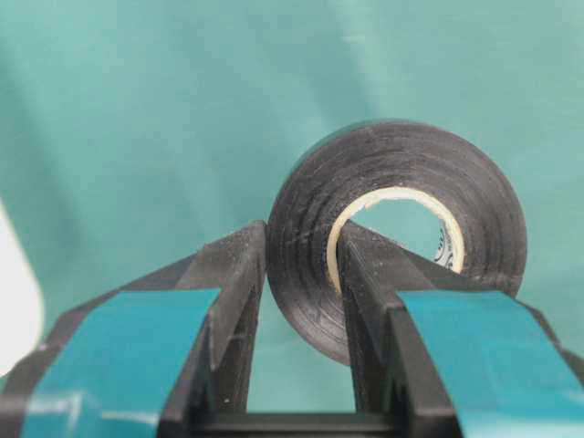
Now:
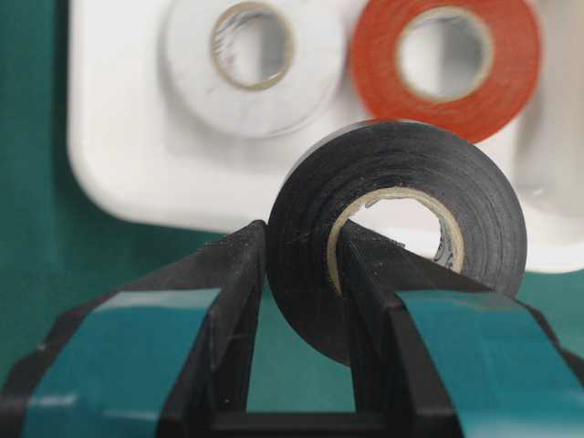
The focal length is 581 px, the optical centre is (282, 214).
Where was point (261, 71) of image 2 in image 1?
out of view
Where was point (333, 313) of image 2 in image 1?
moved
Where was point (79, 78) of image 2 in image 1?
out of view
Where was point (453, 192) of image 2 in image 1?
moved
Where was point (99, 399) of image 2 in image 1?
on the gripper
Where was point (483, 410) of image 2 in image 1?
on the gripper
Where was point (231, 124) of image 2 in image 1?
out of view
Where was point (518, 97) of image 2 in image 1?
out of view
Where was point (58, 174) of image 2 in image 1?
out of view
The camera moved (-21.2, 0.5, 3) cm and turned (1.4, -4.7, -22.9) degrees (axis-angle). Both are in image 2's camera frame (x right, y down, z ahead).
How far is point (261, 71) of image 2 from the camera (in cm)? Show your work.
Match in image 1: out of view, so can't triangulate
Estimated depth: about 24.9 cm
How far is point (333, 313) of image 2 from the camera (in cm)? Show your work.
Match in image 1: it moved, so can't triangulate
Estimated depth: about 14.4 cm
